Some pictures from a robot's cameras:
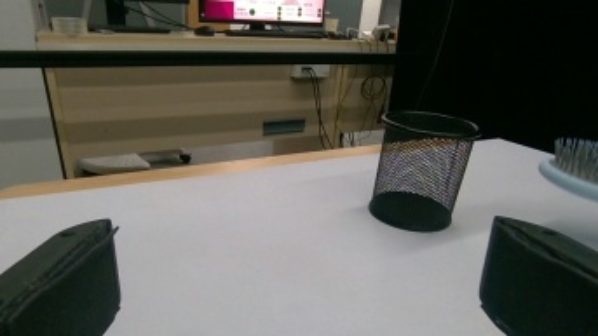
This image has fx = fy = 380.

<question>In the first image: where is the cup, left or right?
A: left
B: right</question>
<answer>B</answer>
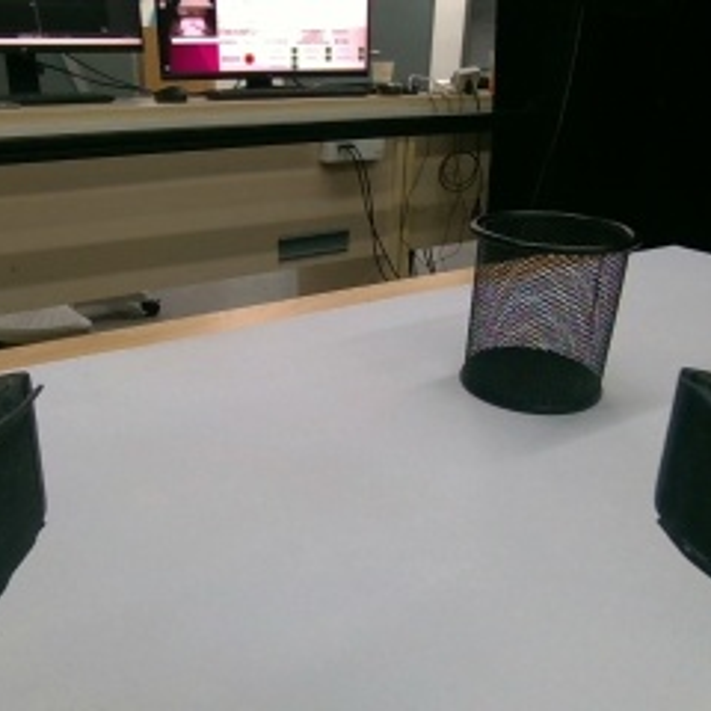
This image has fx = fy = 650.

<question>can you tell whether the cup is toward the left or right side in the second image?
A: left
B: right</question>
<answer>B</answer>
